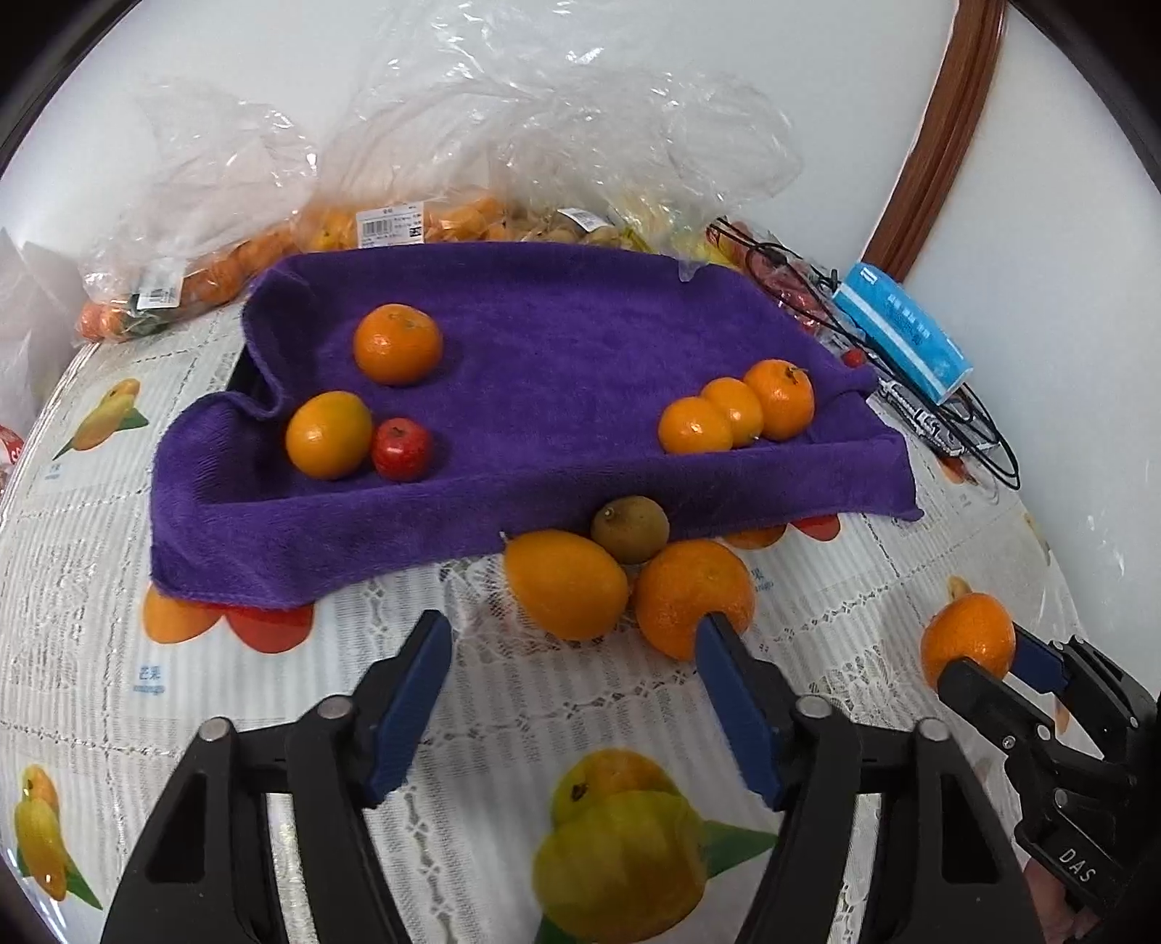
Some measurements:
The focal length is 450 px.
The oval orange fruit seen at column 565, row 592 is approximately 4.2 cm in width.
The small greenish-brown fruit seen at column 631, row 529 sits 14.3 cm from the camera.
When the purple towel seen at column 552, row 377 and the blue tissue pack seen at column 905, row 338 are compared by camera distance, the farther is the blue tissue pack.
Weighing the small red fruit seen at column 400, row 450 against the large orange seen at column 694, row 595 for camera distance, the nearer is the large orange.
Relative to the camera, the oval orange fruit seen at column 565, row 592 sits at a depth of 13.0 cm.
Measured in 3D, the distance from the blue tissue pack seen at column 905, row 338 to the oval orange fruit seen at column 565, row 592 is 41.8 cm.
